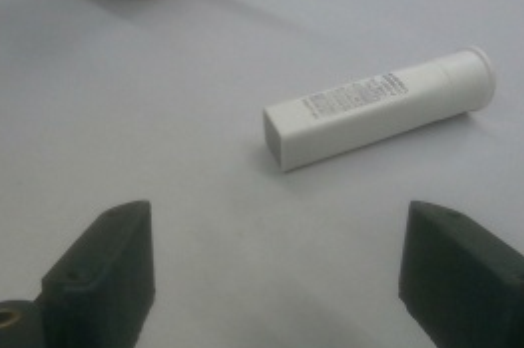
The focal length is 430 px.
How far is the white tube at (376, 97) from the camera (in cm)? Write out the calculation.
True size ≈ 2.4 cm
Endpoints: (370, 77), (389, 136)
Size in pixels = √((389 - 370)² + (136 - 77)²) = 62 px
Distance from the camera = focal length × true size / size in pixels = 430 × 2.4 / 62 = 16.6 cm
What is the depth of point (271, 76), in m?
0.209
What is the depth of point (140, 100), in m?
0.203
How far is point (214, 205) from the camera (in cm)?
16.1
